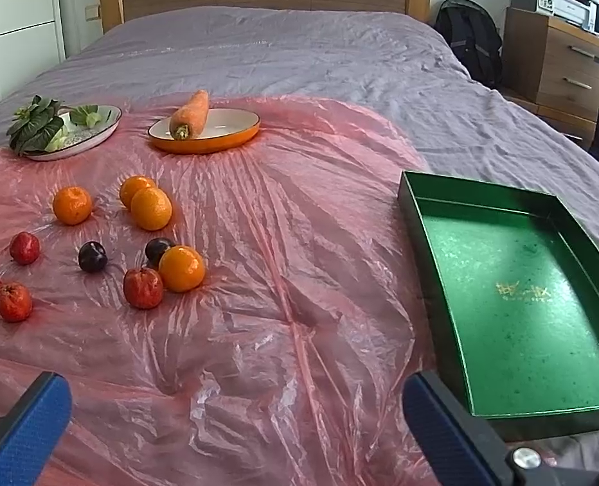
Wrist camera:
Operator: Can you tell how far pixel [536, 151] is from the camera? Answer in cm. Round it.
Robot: 63 cm.
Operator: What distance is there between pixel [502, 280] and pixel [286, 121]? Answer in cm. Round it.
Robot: 40 cm.
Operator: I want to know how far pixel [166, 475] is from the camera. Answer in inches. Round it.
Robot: 7 in.
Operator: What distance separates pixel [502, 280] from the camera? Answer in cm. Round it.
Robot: 34 cm.
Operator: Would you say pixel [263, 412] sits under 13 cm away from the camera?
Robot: No.
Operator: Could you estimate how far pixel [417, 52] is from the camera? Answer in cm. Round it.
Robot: 126 cm.
